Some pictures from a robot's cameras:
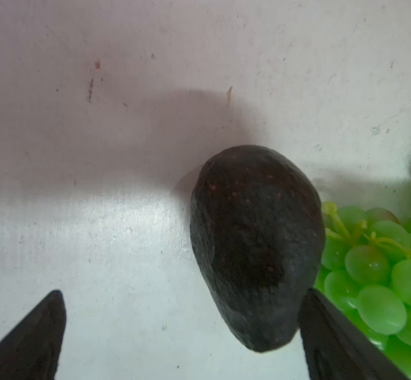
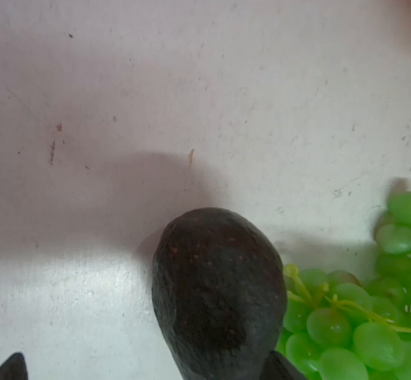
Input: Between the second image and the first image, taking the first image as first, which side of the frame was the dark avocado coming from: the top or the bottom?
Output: the top
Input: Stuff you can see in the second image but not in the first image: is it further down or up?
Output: up
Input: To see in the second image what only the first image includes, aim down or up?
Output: down
